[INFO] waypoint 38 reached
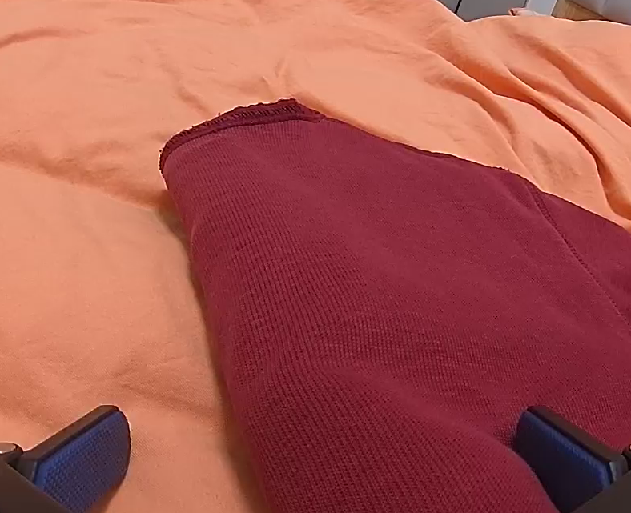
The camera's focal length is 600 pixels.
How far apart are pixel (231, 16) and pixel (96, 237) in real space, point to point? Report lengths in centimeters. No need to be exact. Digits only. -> 37
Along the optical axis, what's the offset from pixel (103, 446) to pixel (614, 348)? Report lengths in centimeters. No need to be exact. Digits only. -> 6
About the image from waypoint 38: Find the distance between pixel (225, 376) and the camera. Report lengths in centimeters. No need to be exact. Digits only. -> 16
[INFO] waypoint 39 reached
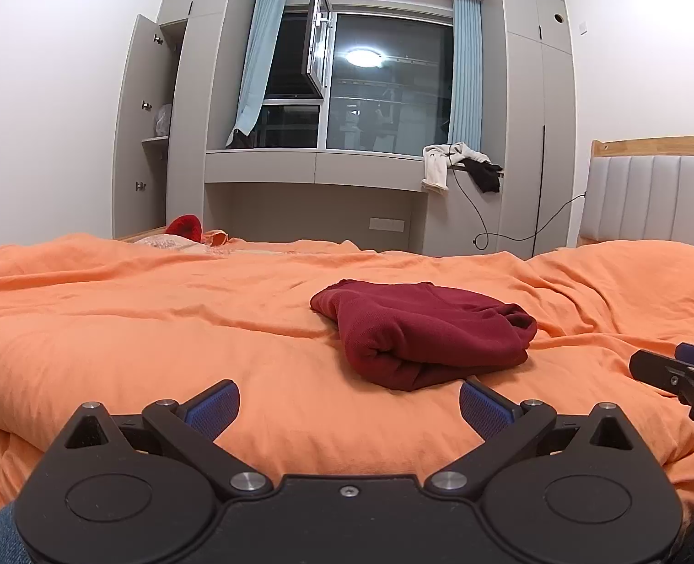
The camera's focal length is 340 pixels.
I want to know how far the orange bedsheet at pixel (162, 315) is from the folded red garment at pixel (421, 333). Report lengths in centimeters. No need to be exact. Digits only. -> 31
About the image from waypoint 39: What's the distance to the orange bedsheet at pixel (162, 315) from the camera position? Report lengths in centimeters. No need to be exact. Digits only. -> 38
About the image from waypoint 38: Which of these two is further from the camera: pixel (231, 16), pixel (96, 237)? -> pixel (231, 16)
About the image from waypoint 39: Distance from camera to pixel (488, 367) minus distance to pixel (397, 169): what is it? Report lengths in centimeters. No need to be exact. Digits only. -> -160
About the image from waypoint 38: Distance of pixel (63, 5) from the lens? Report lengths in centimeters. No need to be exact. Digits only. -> 39
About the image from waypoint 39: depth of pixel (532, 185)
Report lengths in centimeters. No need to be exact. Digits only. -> 188
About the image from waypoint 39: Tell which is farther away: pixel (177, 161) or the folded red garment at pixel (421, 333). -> pixel (177, 161)
